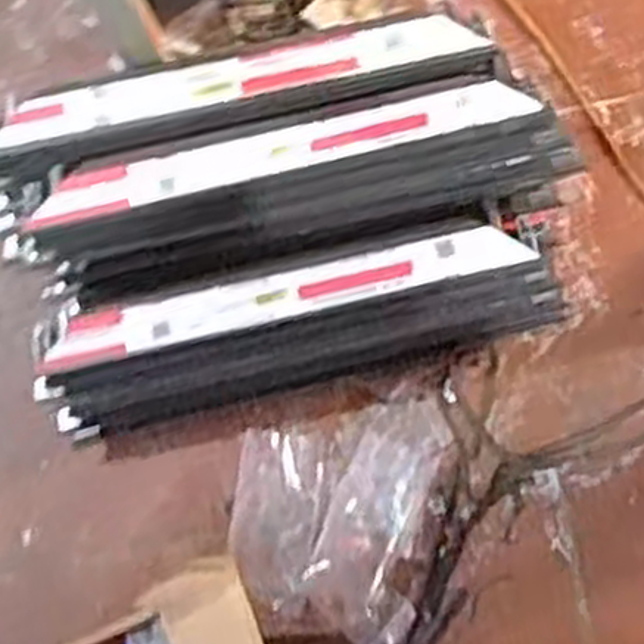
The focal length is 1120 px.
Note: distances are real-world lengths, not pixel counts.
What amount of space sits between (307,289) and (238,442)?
0.659 ft

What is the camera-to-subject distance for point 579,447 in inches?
47.26

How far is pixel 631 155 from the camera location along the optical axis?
128.2cm

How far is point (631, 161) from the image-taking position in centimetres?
128.0

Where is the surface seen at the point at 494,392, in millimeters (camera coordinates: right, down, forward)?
(190, 78, 1234)

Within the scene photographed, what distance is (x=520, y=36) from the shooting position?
1.333 metres

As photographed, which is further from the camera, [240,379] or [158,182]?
[240,379]

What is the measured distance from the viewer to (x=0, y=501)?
4.298 ft

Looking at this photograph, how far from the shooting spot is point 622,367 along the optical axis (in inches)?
47.98

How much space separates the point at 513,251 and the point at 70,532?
0.570 meters

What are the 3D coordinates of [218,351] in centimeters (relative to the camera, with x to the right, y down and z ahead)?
(-10.5, 3.0, 118.3)

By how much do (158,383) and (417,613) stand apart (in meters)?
0.363

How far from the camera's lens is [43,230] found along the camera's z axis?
1.132 meters

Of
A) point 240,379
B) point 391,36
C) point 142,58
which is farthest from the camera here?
point 142,58

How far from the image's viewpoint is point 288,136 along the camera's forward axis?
3.679 feet

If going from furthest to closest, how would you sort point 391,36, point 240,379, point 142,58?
point 142,58 → point 240,379 → point 391,36

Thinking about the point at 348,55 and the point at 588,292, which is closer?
the point at 348,55

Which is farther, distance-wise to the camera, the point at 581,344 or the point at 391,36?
the point at 581,344

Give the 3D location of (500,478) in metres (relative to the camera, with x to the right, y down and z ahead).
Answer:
(0.192, 0.168, 1.206)

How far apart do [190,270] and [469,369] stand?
322 millimetres

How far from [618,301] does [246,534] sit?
1.568ft

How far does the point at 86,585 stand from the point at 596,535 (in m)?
0.545

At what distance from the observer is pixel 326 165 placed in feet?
3.638
